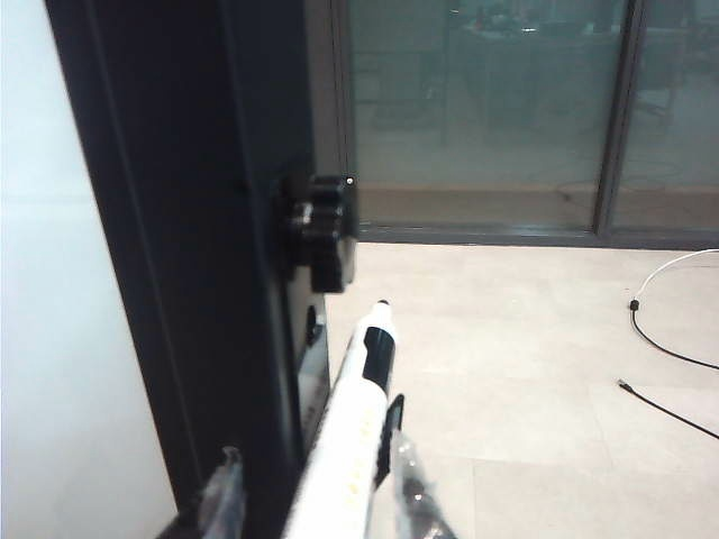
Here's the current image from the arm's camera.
Q1. Give me the range from the camera to the black knob at (320,229).
A1. ~0.3 feet

Q2. Compute the depth of the tan floor at (528,371) in camera coordinates.
A2. ~4.7 feet

Q3. Which object, the pen at (360,416) or the surface at (617,206), has more distance to the camera?
A3. the surface at (617,206)

Q4. Work out which of the surface at (429,157) and the surface at (179,411) is closer to the camera.
A4. the surface at (179,411)

Q5. 9 feet — is the surface at (540,90) closer than that to the camera? Answer yes or no.
A5. yes

